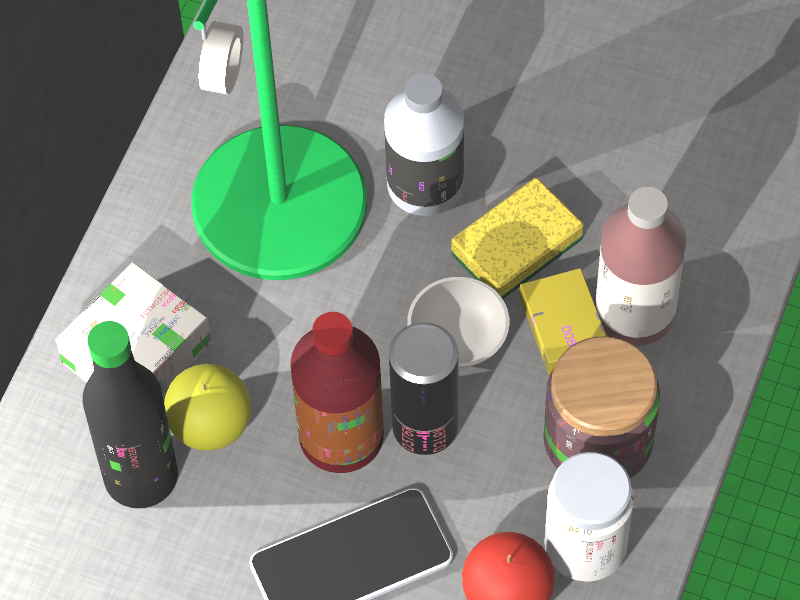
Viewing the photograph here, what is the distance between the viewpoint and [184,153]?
7.622 feet

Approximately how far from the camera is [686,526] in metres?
2.148

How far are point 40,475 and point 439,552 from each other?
32.7 centimetres

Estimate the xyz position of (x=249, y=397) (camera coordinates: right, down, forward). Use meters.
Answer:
(-0.120, 0.078, 2.168)

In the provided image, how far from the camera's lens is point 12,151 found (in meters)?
2.696

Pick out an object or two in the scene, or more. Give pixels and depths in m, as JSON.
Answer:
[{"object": "box", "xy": [560, 313], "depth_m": 2.216}, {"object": "bowl", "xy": [464, 316], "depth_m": 2.238}]

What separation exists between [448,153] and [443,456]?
0.809 feet

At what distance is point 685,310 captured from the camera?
224.1 centimetres

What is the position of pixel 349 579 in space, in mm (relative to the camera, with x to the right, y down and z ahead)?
(-39, 218, 2123)

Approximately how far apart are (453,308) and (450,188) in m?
0.103

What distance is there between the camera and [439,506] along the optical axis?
2.160 meters

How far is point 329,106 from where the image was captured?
7.688ft

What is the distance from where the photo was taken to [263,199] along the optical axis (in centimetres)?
228.3

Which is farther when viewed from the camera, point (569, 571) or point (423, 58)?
point (423, 58)

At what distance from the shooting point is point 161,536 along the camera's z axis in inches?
84.74

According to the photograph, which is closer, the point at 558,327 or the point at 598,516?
the point at 598,516

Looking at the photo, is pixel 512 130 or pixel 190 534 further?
pixel 512 130

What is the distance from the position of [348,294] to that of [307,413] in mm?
181
